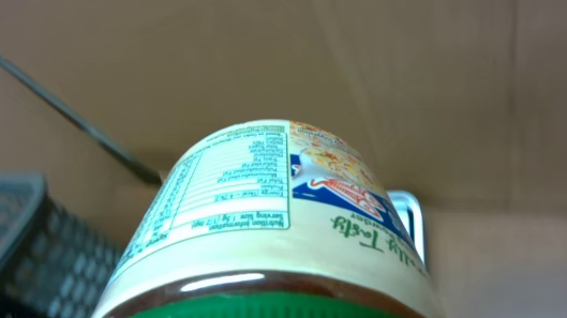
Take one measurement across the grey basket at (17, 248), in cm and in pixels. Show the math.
True size ≈ 19.7 cm
Edge pixels: (26, 305), (29, 175)
Size in the image = √((29 - 26)² + (305 - 175)²) = 130 px
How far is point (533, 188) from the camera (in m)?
0.395
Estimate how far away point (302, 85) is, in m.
0.393
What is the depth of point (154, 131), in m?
0.647
